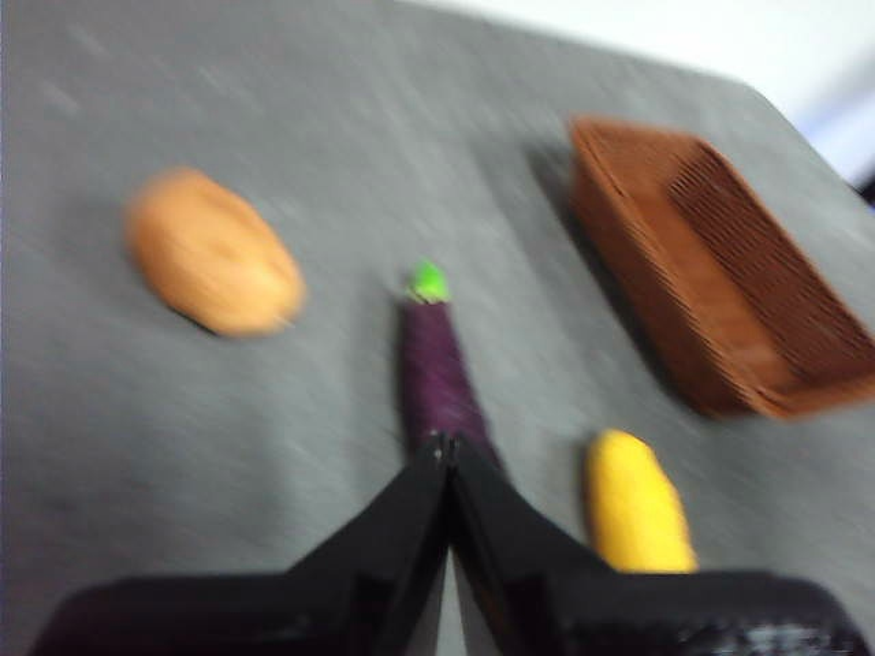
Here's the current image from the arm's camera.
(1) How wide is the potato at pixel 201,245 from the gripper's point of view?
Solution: About 6.1 cm, judging by the image.
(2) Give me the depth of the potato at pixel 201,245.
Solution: 28.8 cm, roughly.
